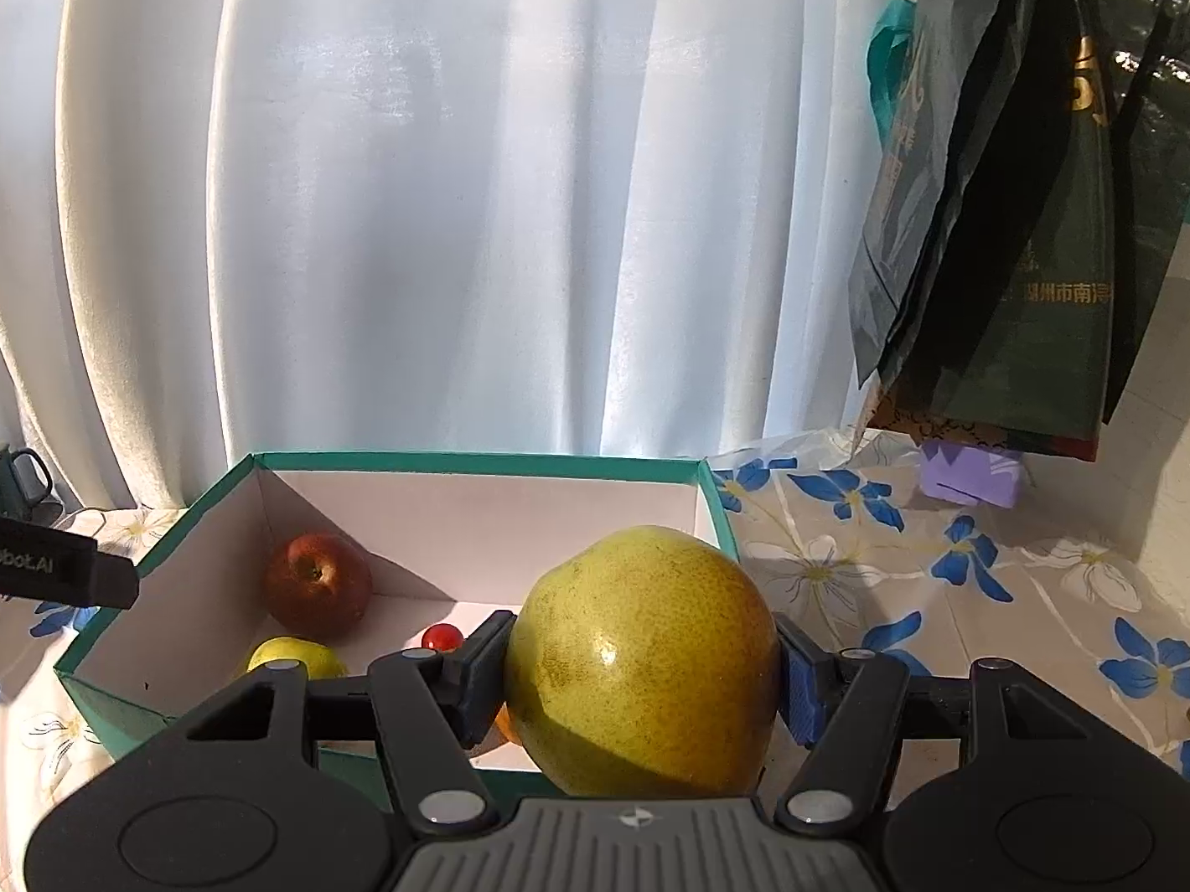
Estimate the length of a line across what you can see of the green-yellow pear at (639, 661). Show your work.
True size ≈ 5.0 cm
Edges: (505, 661), (778, 661)
Apparent size = 778 - 505 = 273 px
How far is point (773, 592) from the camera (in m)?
0.415
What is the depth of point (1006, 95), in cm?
21.9
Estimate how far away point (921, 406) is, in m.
0.390
